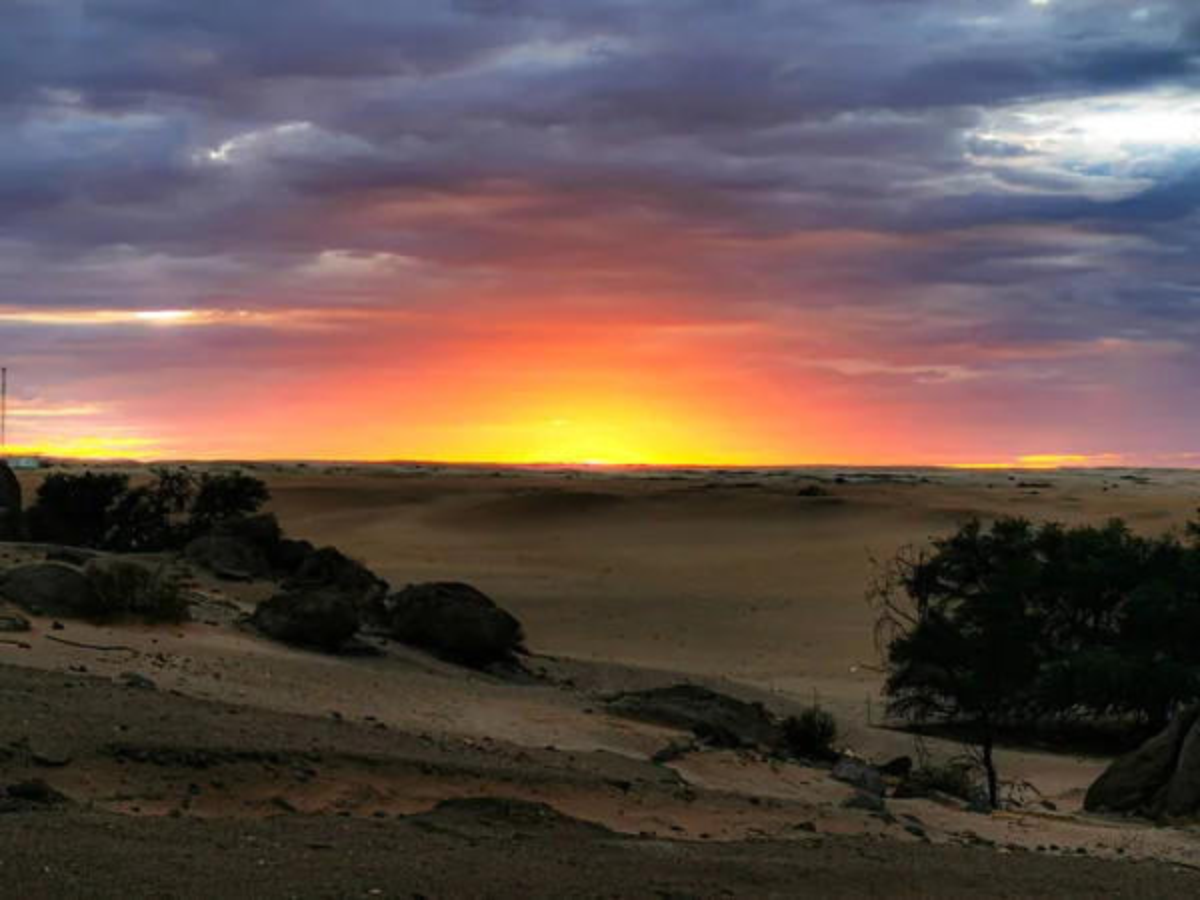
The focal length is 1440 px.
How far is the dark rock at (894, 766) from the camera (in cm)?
1430.5
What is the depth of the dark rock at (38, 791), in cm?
819.5
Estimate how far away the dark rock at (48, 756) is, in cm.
897.7
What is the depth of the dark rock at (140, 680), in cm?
1243.0
